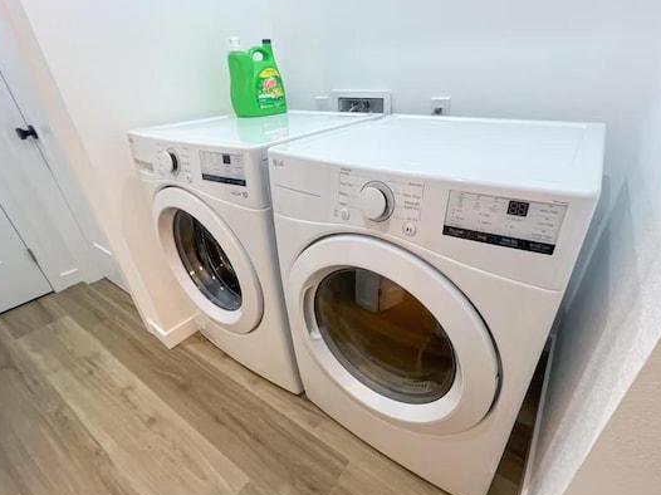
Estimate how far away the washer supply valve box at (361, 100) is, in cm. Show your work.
Endpoints: (332, 100), (391, 102)
True size ≈ 21.6 cm
Apparent size = √((391 - 332)² + (102 - 100)²) = 59 px
Focal length ≈ 330 px
Depth = focal length × true size / apparent size = 330 × 21.6 / 59 = 120.8 cm
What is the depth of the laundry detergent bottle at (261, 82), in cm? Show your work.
Endpoints: (264, 38), (264, 116)
True size ≈ 27.4 cm
Apparent size = 116 - 38 = 78 px
Depth = focal length × true size / apparent size = 330 × 27.4 / 78 = 115.9 cm
